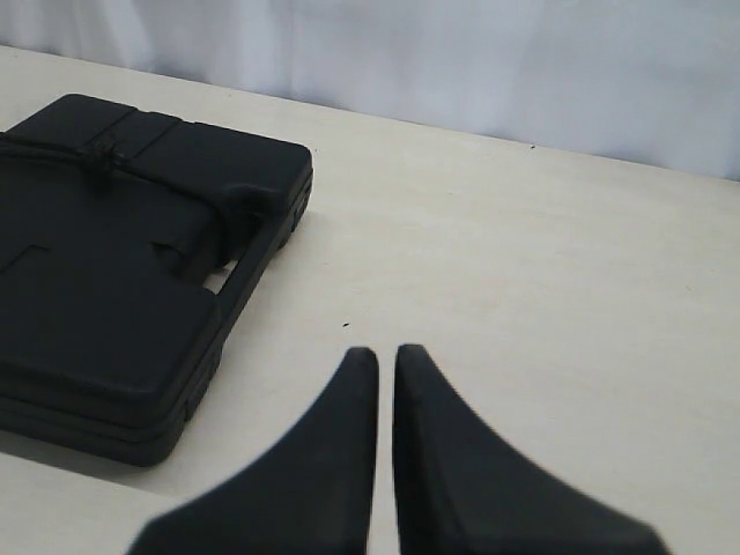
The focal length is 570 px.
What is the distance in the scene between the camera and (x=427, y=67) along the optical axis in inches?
26.12

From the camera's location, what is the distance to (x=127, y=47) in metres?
0.705

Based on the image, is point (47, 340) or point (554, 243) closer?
point (47, 340)

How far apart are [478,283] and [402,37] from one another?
332mm

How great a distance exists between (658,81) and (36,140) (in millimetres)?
617

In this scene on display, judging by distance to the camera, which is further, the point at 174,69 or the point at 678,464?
the point at 174,69

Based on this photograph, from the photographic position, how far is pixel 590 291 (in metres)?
0.472

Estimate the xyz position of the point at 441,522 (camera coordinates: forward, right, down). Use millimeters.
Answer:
(58, 7, 27)

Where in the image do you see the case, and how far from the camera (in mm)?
(105,266), 317 mm

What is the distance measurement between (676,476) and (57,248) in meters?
0.378

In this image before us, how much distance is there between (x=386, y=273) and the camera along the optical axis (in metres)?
0.449

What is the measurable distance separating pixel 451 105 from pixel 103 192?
0.441 metres

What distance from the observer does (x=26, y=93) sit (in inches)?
24.07

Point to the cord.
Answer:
(169,184)

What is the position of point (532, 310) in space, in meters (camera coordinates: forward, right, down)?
(0.440, 0.126, 0.043)

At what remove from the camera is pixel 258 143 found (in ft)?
1.493

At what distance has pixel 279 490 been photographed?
6.4 cm

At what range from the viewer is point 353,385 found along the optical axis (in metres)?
0.096

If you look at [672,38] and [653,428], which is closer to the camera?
[653,428]
